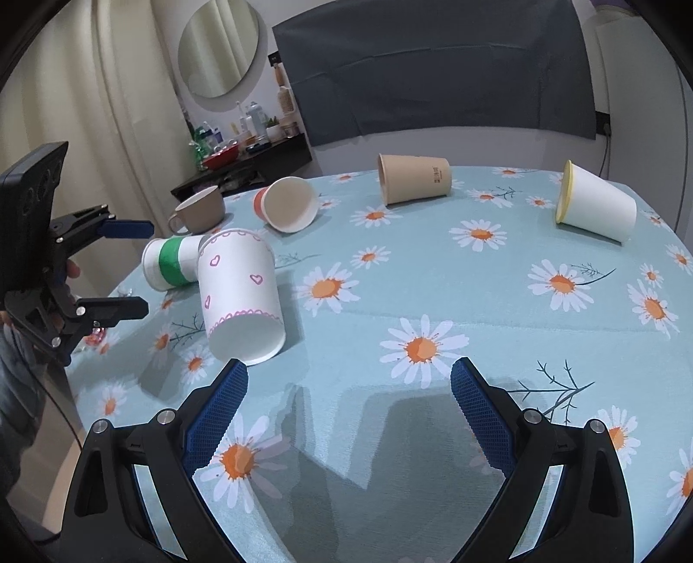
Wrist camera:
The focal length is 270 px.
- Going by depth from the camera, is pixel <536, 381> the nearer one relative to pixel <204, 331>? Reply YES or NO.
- YES.
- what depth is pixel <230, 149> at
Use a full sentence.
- The camera is separated from pixel <230, 149> by 36.5 inches.
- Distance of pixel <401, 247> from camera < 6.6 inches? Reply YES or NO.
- NO.
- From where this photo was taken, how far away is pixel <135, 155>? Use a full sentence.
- Pixel <135, 155> sits 32.8 inches from the camera.
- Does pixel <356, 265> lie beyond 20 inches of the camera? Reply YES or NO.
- NO.
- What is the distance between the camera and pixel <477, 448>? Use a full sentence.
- Along the camera's viewing axis, pixel <477, 448> is 4.0 inches out.
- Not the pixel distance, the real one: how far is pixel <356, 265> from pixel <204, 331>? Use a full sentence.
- The distance separating pixel <356, 265> and pixel <204, 331> is roughly 6.2 inches.
